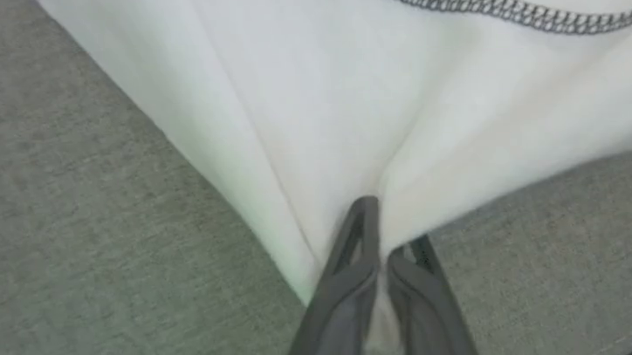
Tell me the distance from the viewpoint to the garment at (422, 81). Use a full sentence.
The garment at (422, 81) lies at roughly 11.4 centimetres from the camera.
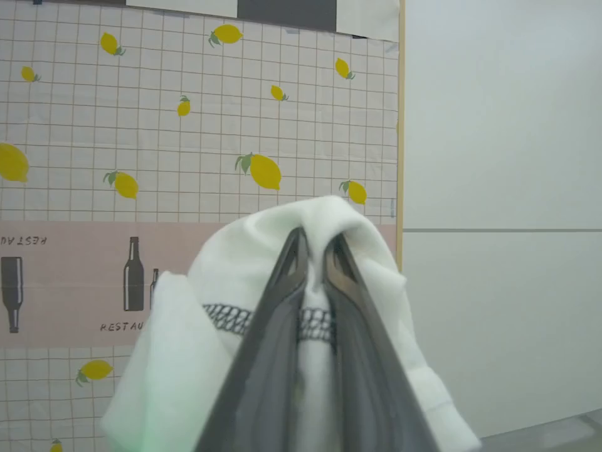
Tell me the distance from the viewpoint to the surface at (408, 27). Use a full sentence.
The surface at (408, 27) lies at roughly 99.5 centimetres from the camera.
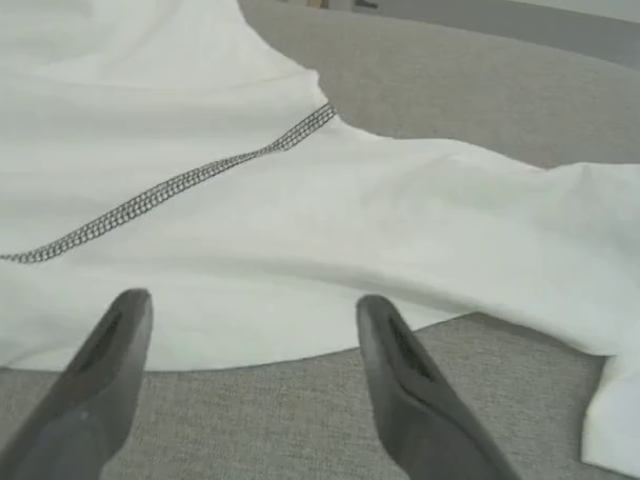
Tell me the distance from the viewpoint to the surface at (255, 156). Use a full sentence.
The surface at (255, 156) lies at roughly 24.0 centimetres from the camera.
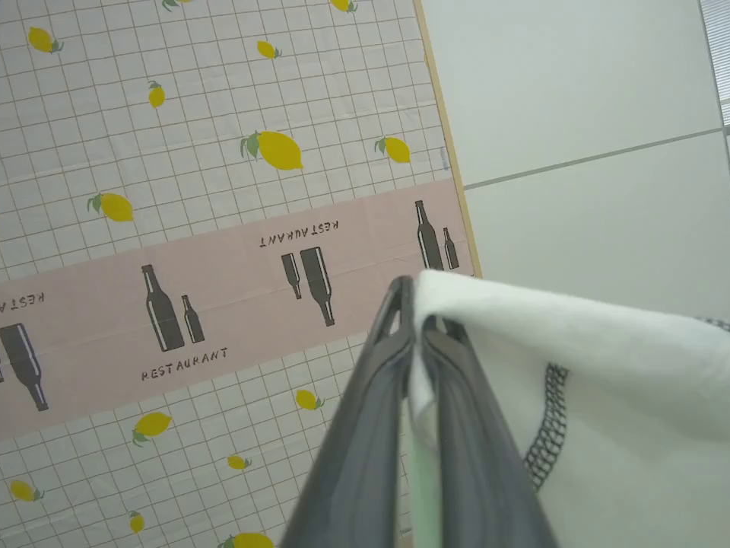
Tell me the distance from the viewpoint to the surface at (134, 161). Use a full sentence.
The surface at (134, 161) lies at roughly 76.5 centimetres from the camera.
